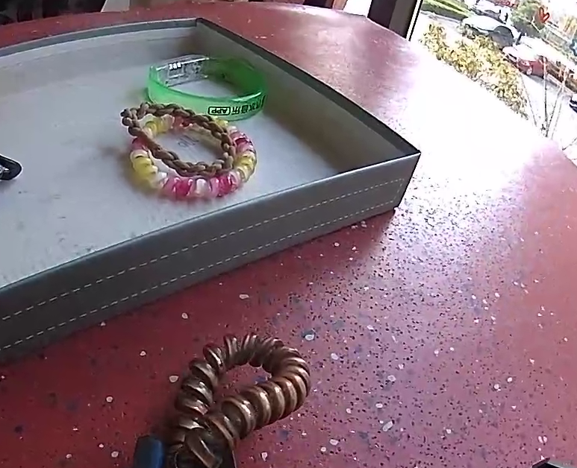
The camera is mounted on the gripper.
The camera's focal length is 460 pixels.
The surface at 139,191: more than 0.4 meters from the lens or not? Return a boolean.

False

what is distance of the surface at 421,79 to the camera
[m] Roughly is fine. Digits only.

0.46

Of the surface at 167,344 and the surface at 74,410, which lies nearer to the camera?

surface at 74,410

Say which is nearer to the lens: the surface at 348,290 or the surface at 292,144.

surface at 348,290

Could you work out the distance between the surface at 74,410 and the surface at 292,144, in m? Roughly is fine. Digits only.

0.19

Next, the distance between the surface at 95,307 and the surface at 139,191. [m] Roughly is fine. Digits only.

0.08

